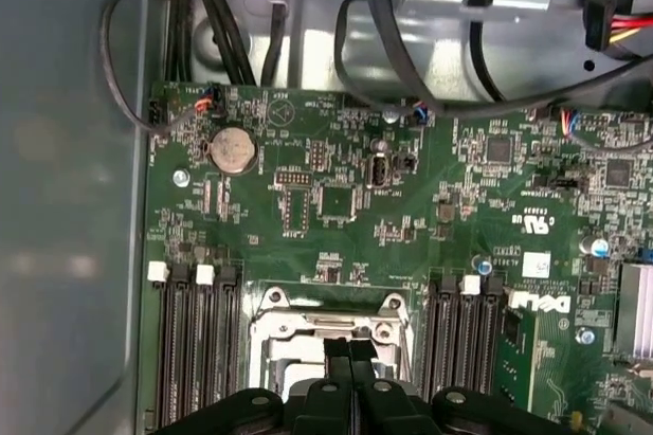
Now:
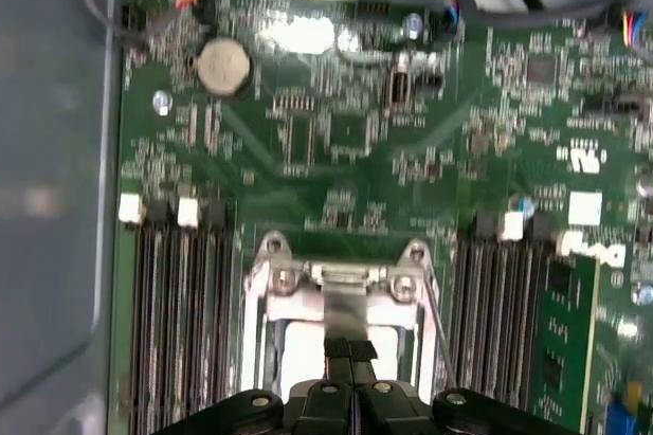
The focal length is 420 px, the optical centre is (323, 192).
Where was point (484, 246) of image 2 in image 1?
[449, 298]
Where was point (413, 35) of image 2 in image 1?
[391, 121]
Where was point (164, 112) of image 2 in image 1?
[183, 186]
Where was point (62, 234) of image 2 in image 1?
[103, 296]
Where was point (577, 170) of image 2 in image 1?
[529, 232]
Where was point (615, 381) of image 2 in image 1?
[562, 410]
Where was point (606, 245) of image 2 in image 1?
[554, 295]
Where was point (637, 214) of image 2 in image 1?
[580, 269]
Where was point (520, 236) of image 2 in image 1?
[478, 292]
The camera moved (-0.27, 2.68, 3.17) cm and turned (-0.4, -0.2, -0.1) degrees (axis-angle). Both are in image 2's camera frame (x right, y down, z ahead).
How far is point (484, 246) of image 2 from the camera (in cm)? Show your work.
In image 1: (449, 298)
Lens distortion: small
Corrected for the turn = (449, 298) rotated by (0.4, 0.2, 0.1) degrees = (450, 295)
Shift in y = 295 - 246 = 49 px
Pixels from centre = 295 - 192 = 103 px
Depth = (focal length * move down - pixels from centre * move ahead) / shift = (420 * 2.68 - 103 * 3.17) / 49 = (1125.6 - 326.51) / 49 = 799.09 / 49 = 16.3 cm
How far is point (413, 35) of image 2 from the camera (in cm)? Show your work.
In image 1: (391, 121)
Lens distortion: small
Corrected for the turn = (391, 121) rotated by (0.4, 0.2, 0.1) degrees = (393, 118)
Shift in y = 118 - 35 = 83 px
Pixels from centre = 118 - 192 = -74 px
Depth = (focal length * move down - pixels from centre * move ahead) / shift = (420 * 2.68 - (-74) * 3.17) / 83 = (1125.6 - (-234.58)) / 83 = 1360.18 / 83 = 16.4 cm
